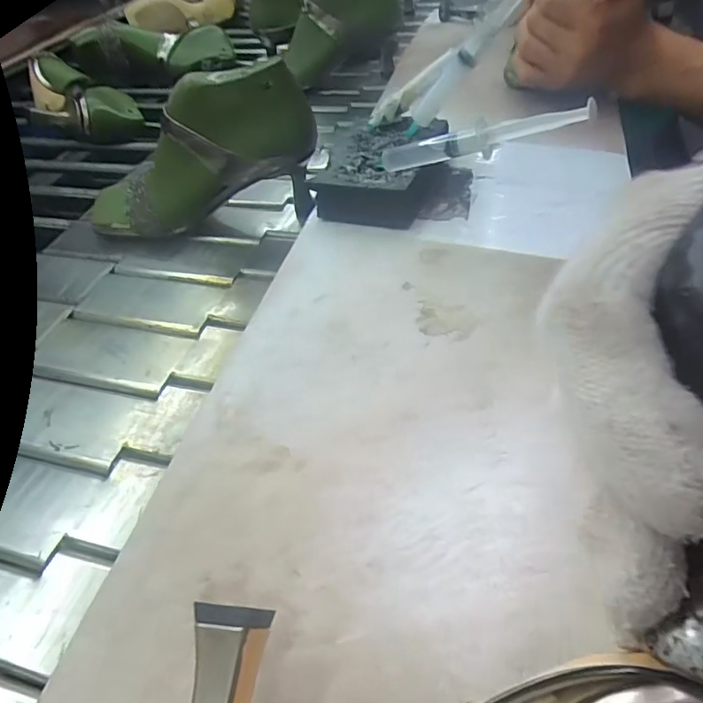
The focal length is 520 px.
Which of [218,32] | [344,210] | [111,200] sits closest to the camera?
[344,210]

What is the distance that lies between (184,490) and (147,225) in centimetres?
33.7

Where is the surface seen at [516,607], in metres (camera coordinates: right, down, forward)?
(0.067, 0.104, 0.210)

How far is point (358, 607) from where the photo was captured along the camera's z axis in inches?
8.44

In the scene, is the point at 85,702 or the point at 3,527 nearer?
the point at 85,702

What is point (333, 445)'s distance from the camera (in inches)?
10.54

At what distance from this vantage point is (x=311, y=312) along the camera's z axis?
0.340 metres

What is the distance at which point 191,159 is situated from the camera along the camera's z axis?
1.559 ft

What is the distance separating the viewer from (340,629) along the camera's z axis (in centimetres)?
20.9

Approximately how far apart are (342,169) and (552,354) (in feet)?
0.720

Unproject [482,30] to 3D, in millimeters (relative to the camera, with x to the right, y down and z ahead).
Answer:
(92, -225, 364)

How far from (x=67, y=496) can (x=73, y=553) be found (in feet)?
0.128

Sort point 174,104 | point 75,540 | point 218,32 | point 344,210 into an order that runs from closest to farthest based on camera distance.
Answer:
point 75,540, point 344,210, point 174,104, point 218,32

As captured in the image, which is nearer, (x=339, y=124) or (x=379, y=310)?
(x=379, y=310)

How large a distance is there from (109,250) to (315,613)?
0.441m

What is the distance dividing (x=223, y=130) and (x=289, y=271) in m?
0.197

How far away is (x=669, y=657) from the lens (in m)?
0.116

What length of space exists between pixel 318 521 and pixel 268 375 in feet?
0.318

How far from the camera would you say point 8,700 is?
0.813 feet

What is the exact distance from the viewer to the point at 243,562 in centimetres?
22.9

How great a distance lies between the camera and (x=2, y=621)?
0.888 ft

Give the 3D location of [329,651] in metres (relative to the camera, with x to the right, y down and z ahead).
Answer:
(-0.008, 0.117, 0.204)

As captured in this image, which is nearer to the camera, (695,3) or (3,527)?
(3,527)
